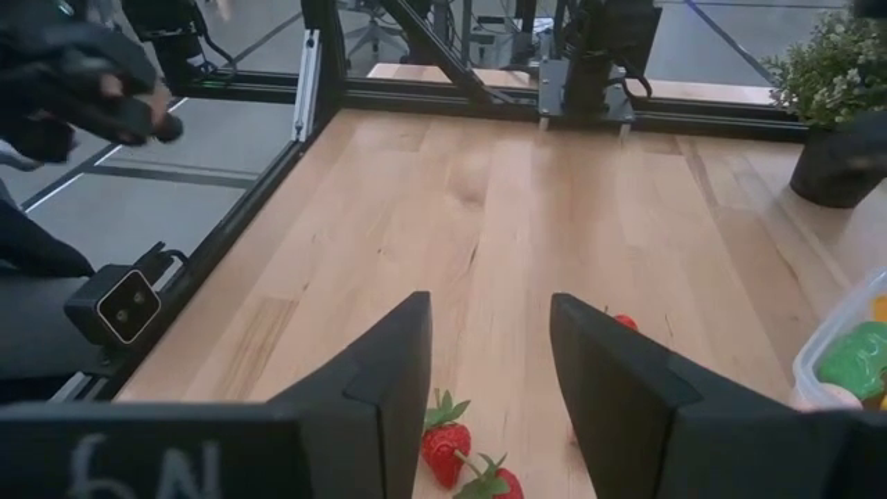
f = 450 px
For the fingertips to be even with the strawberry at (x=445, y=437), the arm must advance 4.5 in.
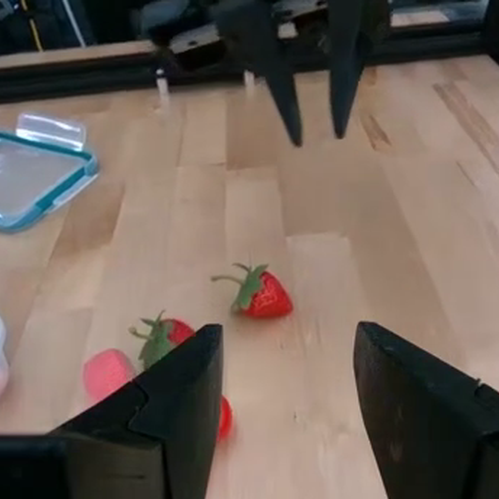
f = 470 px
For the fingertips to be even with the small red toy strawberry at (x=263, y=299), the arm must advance 7.0 in.
